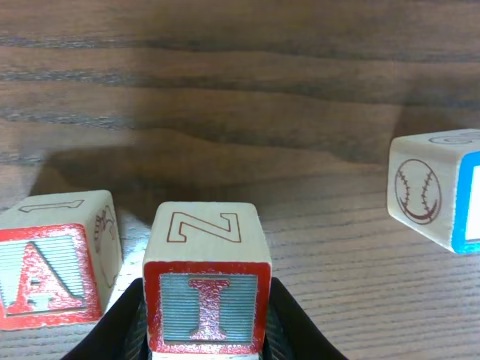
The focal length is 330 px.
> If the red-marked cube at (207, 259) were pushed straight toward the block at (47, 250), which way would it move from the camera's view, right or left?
left
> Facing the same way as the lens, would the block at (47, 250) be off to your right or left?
left
